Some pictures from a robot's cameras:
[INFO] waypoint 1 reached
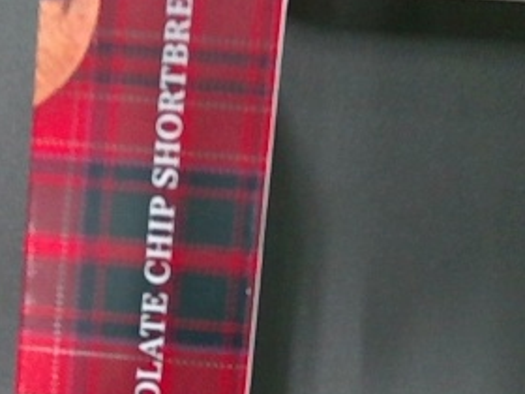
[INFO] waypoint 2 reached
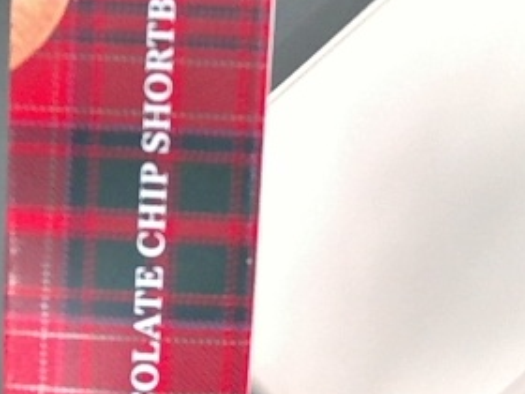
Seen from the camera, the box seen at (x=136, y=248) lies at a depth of 0.110 meters.
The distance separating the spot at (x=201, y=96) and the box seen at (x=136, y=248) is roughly 0.025 meters.
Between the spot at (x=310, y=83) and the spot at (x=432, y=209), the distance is 0.107 meters.
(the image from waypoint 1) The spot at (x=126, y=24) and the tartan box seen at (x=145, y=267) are 0.040 meters apart.
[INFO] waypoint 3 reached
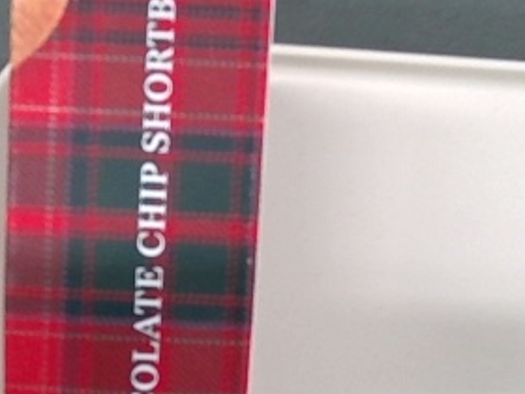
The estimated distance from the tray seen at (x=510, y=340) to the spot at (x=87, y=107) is 0.230 meters.
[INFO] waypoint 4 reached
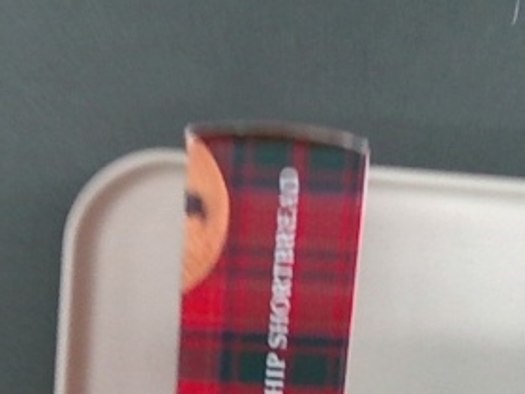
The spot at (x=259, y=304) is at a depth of 0.136 meters.
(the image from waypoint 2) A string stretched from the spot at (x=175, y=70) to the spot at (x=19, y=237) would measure 0.035 meters.
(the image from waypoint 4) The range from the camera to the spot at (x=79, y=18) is 0.231 meters.
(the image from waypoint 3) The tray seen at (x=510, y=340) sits 0.291 meters from the camera.
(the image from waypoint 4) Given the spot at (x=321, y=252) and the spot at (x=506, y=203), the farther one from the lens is the spot at (x=506, y=203).
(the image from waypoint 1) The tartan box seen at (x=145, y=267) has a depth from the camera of 0.119 meters.
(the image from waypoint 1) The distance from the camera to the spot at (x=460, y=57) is 0.206 meters.
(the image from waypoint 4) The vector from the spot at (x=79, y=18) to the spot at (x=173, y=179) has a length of 0.059 meters.
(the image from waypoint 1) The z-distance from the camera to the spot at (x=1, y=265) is 0.198 meters.
